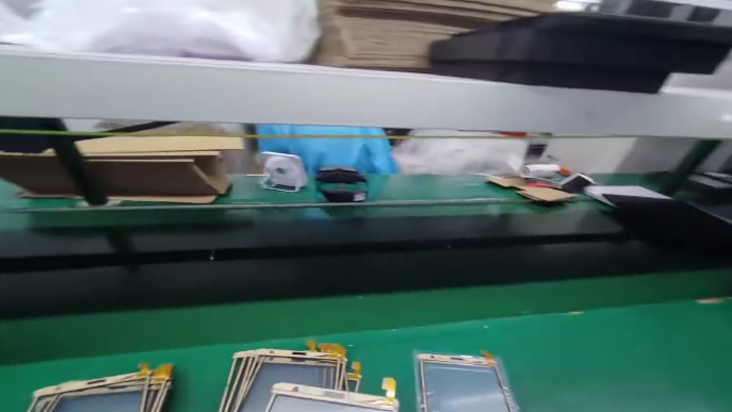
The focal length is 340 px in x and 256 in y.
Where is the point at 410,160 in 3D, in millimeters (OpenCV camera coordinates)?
(265, -342, 2180)

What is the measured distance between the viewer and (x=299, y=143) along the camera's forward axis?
4.506ft

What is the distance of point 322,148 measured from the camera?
1.36m

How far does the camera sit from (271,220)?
3.706 feet

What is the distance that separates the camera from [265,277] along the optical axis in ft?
3.78

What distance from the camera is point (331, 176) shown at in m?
1.25

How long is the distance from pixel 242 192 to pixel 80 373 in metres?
0.79

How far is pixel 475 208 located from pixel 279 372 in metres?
1.09

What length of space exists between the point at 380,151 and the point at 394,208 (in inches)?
17.39

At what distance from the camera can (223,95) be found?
307 mm

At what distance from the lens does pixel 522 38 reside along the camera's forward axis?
0.32m

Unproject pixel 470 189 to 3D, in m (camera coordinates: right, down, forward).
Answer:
(0.411, -0.073, 1.397)

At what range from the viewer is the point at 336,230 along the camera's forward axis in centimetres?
117.5

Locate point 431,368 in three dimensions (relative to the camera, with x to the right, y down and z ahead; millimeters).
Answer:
(101, 321, 458)

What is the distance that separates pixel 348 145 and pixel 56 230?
3.422ft

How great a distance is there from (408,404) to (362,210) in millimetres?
868

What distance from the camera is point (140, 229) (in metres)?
1.04
